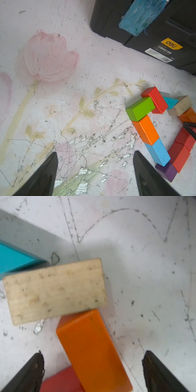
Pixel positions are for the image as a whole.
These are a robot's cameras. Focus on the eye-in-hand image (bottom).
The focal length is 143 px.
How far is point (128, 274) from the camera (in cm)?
12.0
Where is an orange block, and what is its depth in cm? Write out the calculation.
Position in the image: (83, 331)
Opposite edges: (72, 367), (114, 347)
Size in pixels = sqrt((114 - 72)**2 + (367 - 347)**2) = 47 px
True size ~ 3.0 cm
Distance = focal length * true size / size in pixels = 143 * 3.0 / 47 = 9.1 cm
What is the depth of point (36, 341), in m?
0.118
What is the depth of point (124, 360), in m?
0.126
